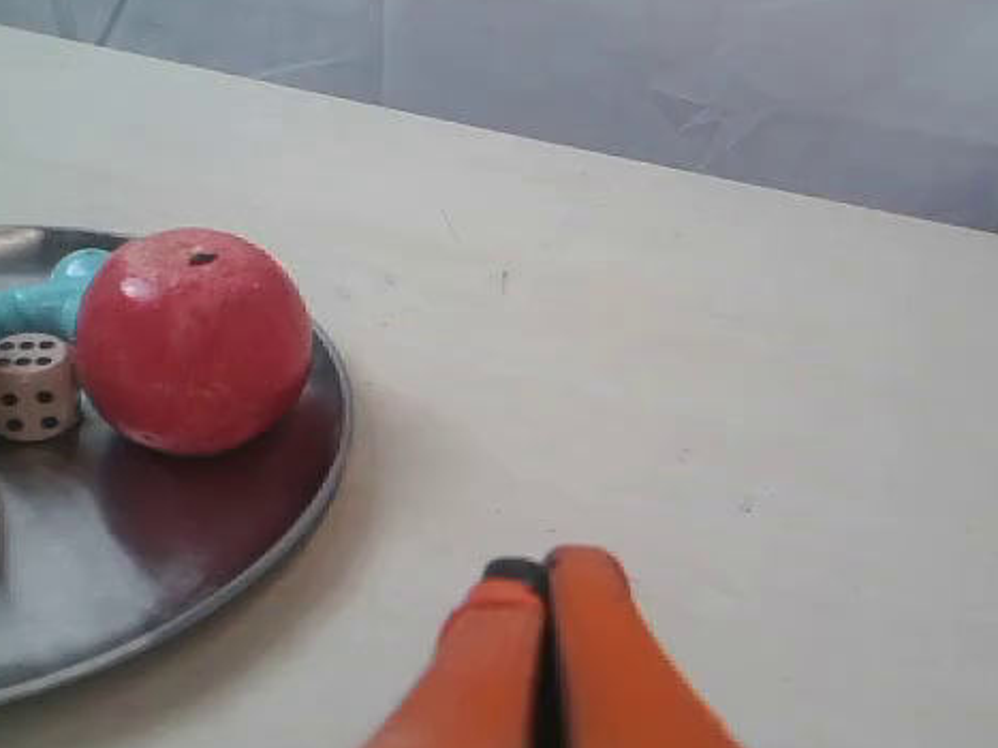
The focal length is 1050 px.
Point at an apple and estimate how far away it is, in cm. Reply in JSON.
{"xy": [193, 343], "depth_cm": 35.1}
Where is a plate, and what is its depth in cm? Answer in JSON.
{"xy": [193, 580], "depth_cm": 34.0}
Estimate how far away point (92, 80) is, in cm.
66.6
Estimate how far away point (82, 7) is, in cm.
86.2
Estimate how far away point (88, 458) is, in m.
0.38
